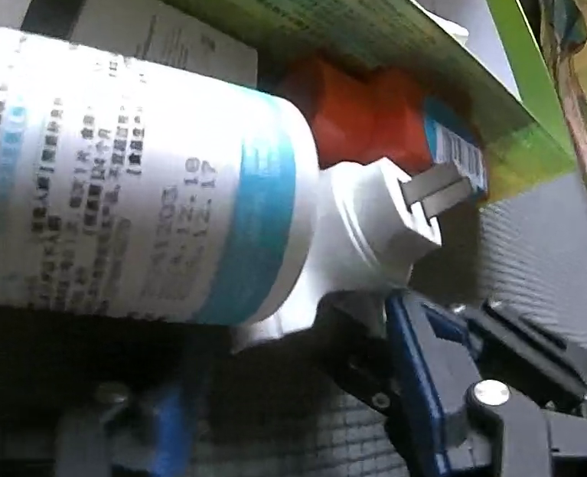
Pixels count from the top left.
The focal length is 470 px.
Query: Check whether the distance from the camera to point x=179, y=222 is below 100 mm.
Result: Yes.
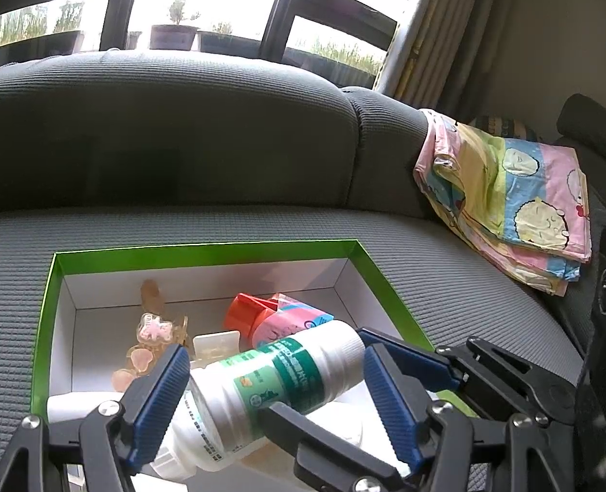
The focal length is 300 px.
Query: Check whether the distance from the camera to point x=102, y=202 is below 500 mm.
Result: Yes.
